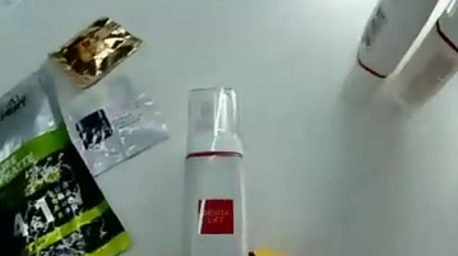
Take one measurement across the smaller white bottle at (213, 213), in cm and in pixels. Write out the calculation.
Physical size ≈ 2.4 cm
Endpoints: (184, 213), (244, 213)
Size in pixels = 244 - 184 = 60 px
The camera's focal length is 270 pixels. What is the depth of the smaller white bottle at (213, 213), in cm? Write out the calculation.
Depth = focal length × physical size / size in pixels = 270 × 2.4 / 60 = 10.8 cm
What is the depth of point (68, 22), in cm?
22.5
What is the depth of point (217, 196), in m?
0.108
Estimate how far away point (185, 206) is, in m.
0.111
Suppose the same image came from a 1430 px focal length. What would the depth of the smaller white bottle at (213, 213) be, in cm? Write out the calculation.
Depth = focal length × physical size / size in pixels = 1430 × 2.4 / 60 = 57.2 cm
